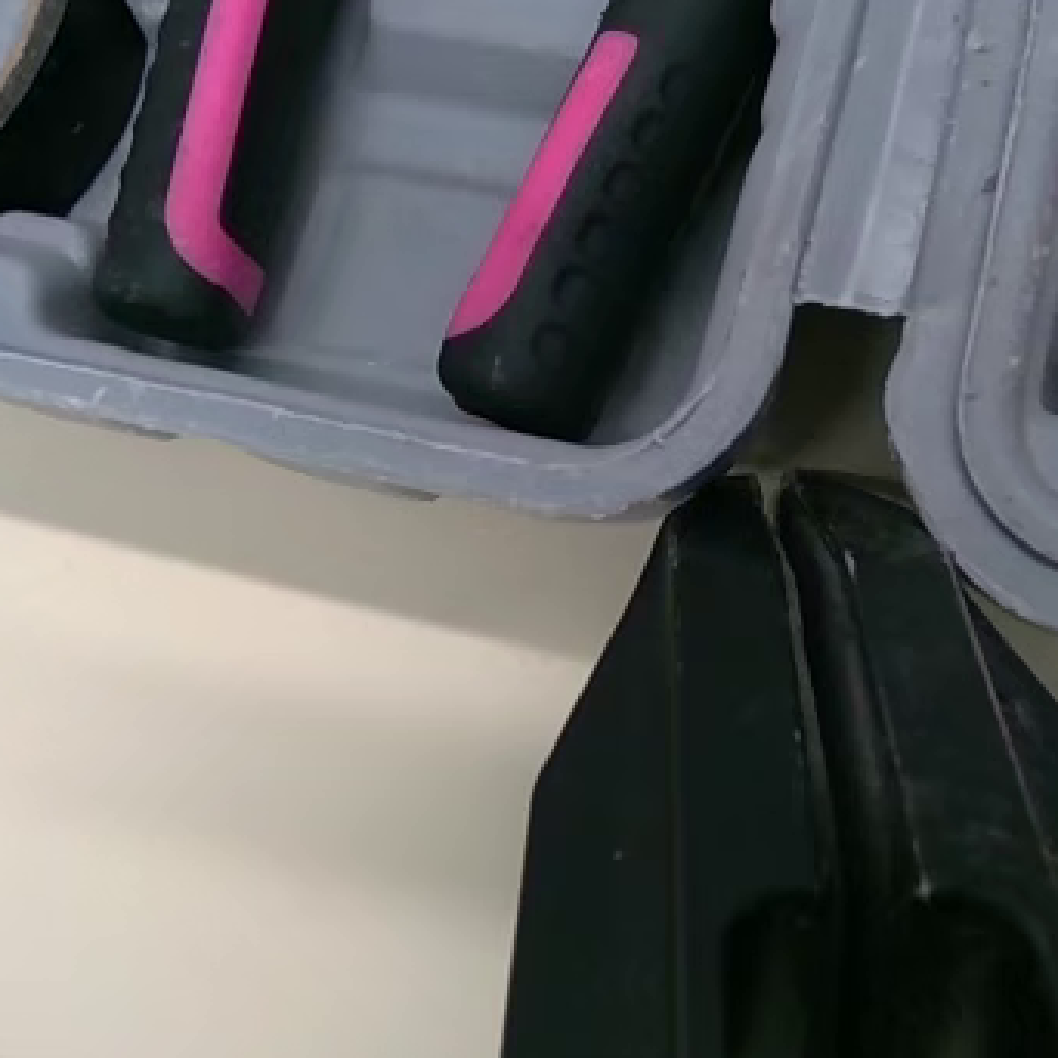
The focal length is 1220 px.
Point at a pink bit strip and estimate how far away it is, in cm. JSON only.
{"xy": [614, 51], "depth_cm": 9.5}
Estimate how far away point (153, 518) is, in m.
0.108
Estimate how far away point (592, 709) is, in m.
0.071
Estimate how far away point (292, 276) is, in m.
0.107
